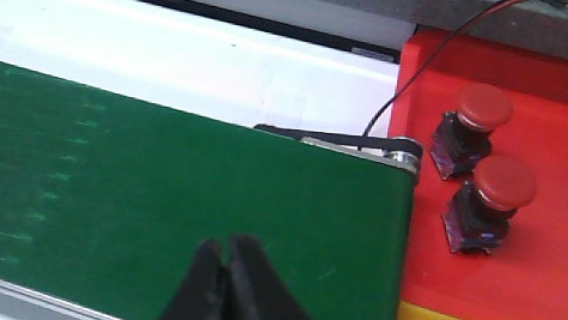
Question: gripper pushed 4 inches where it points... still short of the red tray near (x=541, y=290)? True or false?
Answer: True

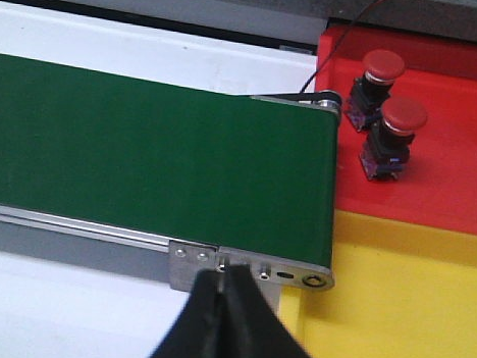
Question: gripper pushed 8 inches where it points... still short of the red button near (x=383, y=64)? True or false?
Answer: True

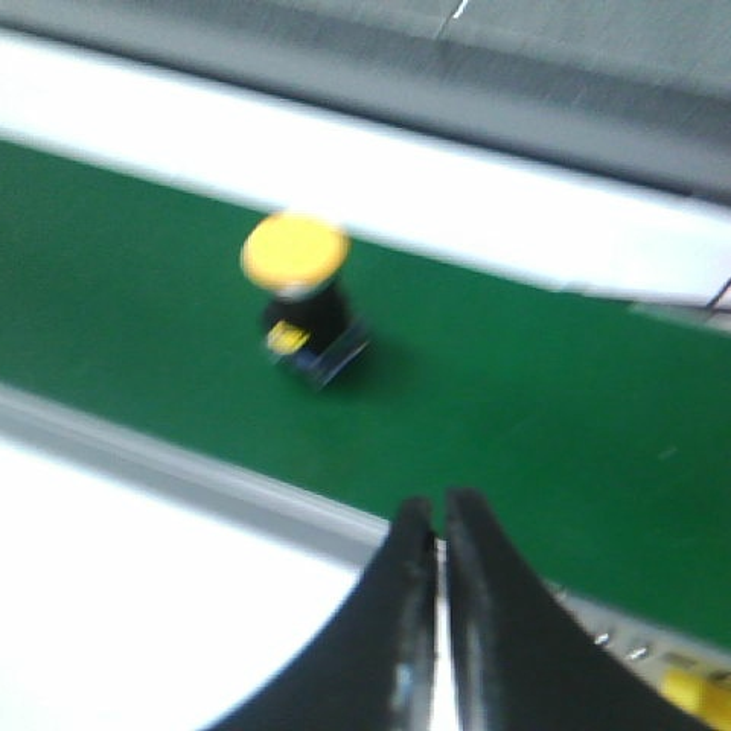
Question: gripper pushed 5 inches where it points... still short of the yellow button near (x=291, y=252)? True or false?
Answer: True

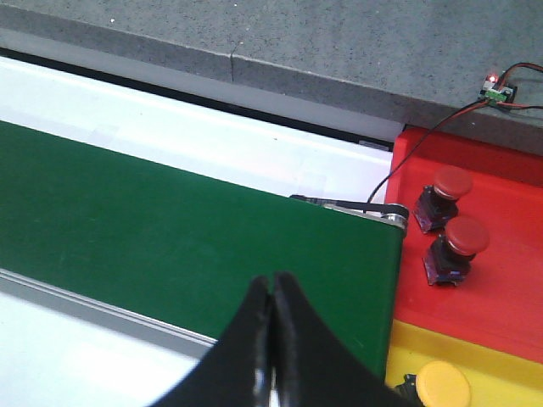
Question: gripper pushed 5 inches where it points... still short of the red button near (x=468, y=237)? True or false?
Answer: True

